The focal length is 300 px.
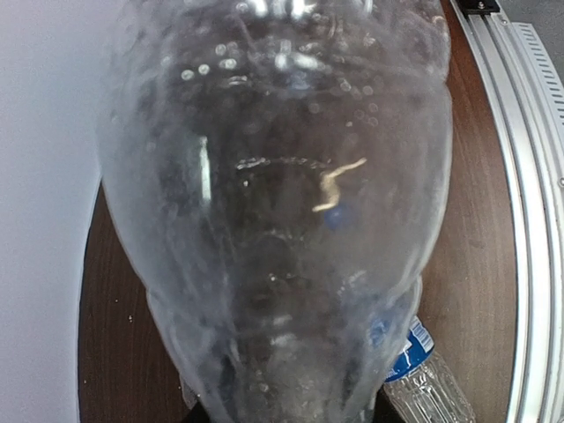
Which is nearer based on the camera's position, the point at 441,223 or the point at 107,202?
the point at 441,223

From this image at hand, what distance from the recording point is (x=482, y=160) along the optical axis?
28.9 cm

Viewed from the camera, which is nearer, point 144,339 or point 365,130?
point 365,130

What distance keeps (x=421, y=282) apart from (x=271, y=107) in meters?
0.230

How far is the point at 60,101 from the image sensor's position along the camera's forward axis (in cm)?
45.2

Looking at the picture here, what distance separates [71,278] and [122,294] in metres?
0.178

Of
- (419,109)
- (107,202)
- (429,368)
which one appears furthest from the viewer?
(107,202)

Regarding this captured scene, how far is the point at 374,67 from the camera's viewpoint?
0.296 m

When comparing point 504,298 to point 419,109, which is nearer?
point 504,298

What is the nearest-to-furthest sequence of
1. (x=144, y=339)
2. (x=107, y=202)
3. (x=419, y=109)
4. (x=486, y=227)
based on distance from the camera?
(x=486, y=227) → (x=419, y=109) → (x=144, y=339) → (x=107, y=202)

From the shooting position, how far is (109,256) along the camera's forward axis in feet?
1.527

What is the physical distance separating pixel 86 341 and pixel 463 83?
75.6 cm

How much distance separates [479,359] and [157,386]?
0.426 metres

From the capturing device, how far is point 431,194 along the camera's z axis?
11.94 inches

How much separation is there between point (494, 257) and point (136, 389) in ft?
1.736

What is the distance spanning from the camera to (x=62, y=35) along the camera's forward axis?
42.3 cm

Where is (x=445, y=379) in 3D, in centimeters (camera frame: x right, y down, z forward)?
(14.0, 14.3, 21.5)

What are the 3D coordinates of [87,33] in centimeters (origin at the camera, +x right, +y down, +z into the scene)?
(-46.7, -43.4, 48.1)

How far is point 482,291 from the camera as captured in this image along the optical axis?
25.8cm

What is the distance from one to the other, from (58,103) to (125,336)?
47.7 cm

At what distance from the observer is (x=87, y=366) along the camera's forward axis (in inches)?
16.98

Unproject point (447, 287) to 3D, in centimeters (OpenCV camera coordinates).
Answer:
(16.4, 7.0, 27.3)

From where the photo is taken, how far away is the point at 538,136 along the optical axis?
0.868 ft
